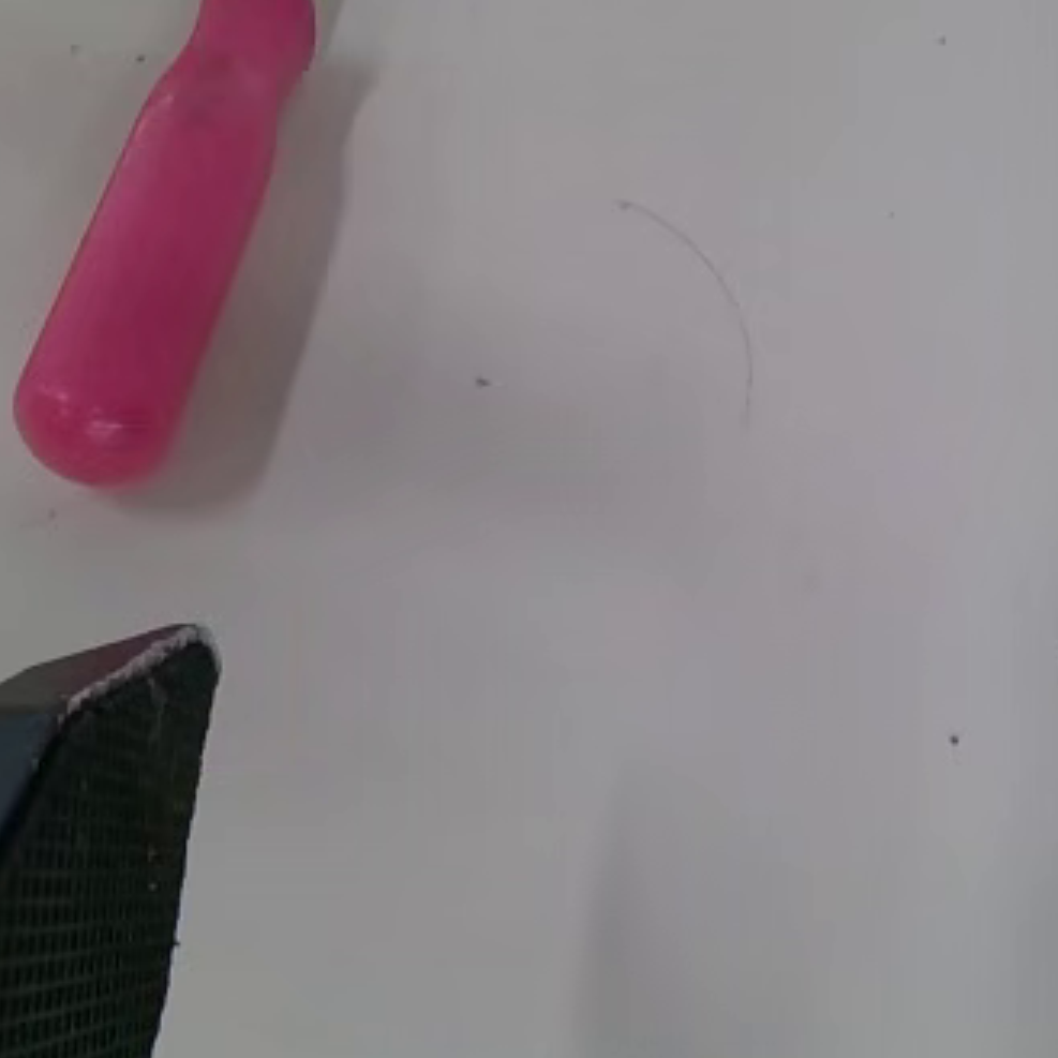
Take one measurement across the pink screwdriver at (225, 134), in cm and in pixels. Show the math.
Actual size ≈ 1.9 cm
Edge pixels: (147, 105), (273, 153)
Size in pixels = √((273 − 147)² + (153 − 105)²) = 135 px
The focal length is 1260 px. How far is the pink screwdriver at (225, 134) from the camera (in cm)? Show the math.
Distance = focal length × actual size / size in pixels = 1260 × 1.9 / 135 = 17.7 cm
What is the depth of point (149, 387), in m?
0.164
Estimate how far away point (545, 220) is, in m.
0.200
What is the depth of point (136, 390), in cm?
16.3
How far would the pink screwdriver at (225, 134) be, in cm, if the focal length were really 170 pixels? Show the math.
Distance = focal length × actual size / size in pixels = 170 × 1.9 / 135 = 2.4 cm
